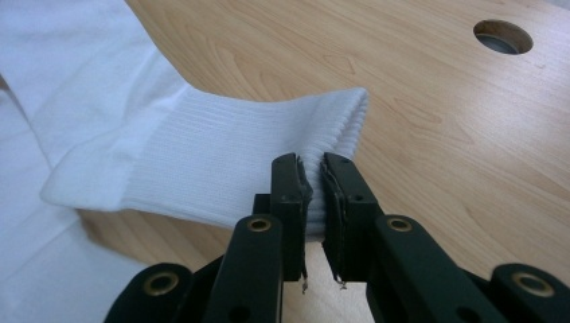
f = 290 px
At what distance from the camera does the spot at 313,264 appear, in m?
approx. 0.156 metres
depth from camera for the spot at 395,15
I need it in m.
approx. 0.276 metres
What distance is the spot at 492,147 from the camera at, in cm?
approx. 19.8 centimetres
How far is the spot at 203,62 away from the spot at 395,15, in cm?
approx. 18.5 centimetres
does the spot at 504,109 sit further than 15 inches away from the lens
no
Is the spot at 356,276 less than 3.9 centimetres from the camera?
no
